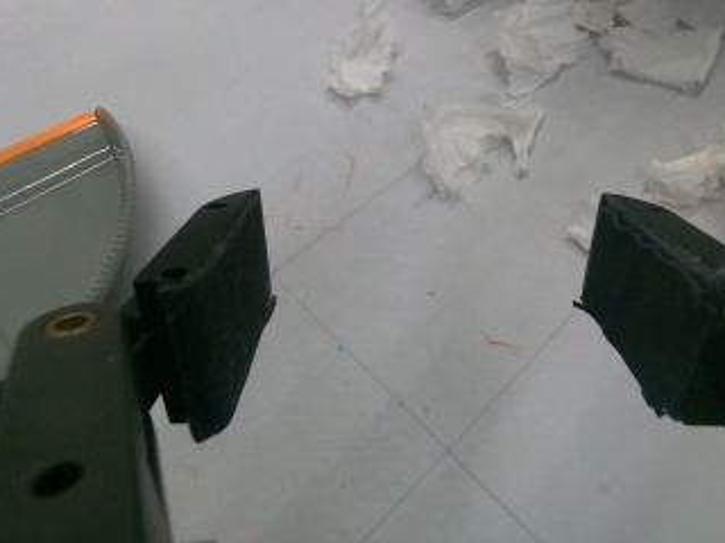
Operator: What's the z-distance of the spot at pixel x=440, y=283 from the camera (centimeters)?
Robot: 18.3 centimeters.
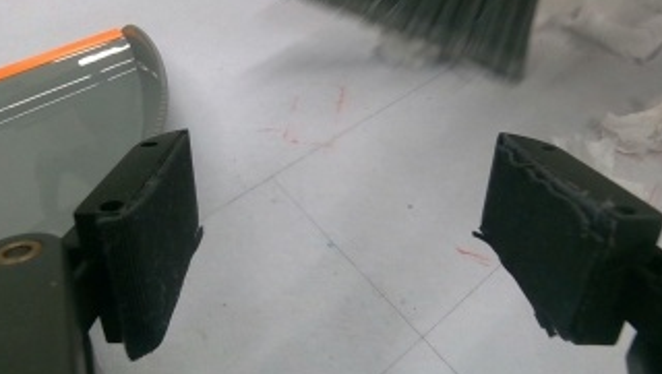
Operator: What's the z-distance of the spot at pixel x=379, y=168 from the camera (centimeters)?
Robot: 20.5 centimeters.
